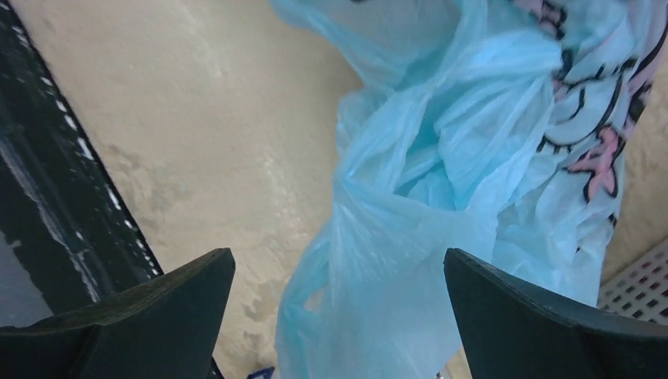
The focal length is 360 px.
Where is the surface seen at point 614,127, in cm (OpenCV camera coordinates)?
(13.8, -3.1, 17.2)

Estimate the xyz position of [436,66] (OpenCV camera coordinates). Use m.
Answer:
(0.050, -0.060, 0.175)

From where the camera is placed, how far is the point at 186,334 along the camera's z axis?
0.103 meters

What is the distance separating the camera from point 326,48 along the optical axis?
0.857ft

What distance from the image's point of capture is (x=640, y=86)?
174mm

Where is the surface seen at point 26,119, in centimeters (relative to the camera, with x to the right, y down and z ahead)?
(-24.8, -5.6, 29.5)

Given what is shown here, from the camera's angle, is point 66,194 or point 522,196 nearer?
point 522,196

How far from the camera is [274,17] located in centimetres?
26.0

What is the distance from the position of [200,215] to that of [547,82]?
0.261 metres

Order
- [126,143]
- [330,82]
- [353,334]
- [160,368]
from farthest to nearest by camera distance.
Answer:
[126,143], [330,82], [353,334], [160,368]

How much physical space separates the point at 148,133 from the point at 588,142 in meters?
0.297

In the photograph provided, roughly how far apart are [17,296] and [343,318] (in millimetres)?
345

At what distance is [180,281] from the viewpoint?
10.2 cm

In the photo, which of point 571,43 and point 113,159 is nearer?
point 571,43

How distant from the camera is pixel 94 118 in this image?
293 mm

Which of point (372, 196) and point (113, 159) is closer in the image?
point (372, 196)

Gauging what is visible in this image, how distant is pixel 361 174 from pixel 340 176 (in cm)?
1.1

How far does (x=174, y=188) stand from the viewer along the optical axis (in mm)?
299

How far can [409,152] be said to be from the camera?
18.3cm

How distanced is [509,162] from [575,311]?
0.325ft

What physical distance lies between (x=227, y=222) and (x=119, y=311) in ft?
0.738

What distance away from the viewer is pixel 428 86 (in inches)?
6.45

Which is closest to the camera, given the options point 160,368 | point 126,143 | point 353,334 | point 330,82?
point 160,368
